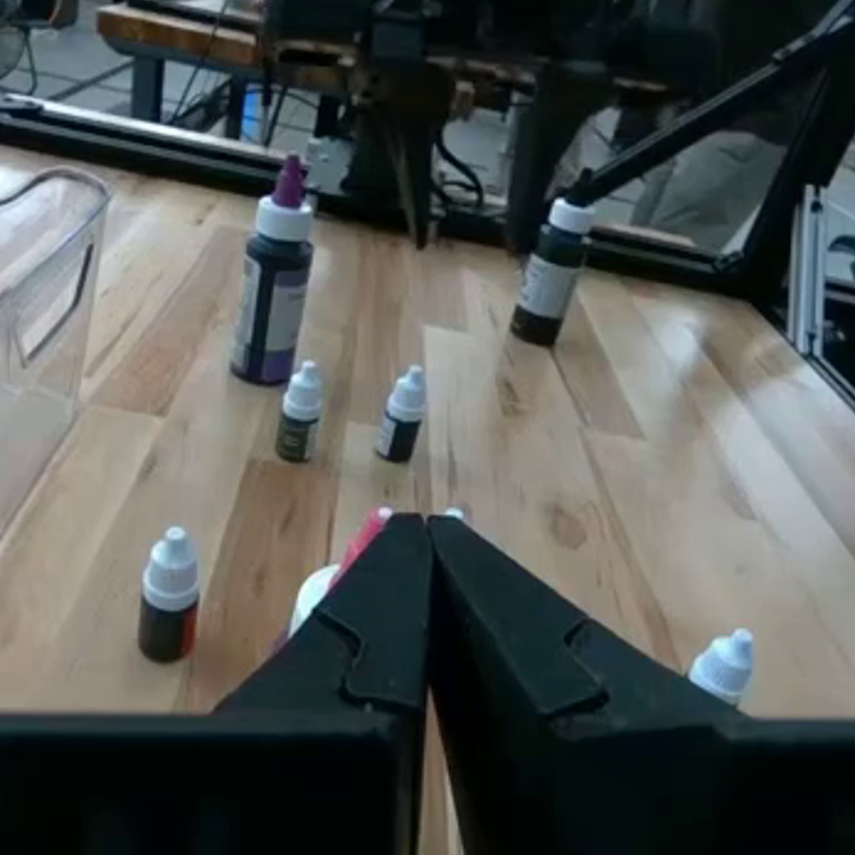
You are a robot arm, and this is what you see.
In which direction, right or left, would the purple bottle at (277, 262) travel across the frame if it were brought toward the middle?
right
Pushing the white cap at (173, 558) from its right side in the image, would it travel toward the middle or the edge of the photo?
the edge
